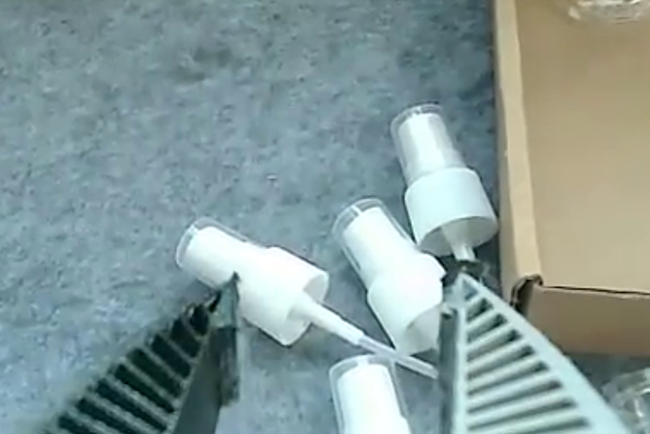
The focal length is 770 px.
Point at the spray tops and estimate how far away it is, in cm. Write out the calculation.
Location: (390, 277)
Endpoints: (367, 292), (426, 254)
Size in the image = √((426 − 367)² + (292 − 254)²) = 70 px
Actual size ≈ 1.9 cm
Distance from the camera = focal length × actual size ÷ size in the image = 770 × 1.9 ÷ 70 = 20.9 cm
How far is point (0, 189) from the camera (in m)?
0.270
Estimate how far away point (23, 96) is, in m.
0.292
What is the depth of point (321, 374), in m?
0.213
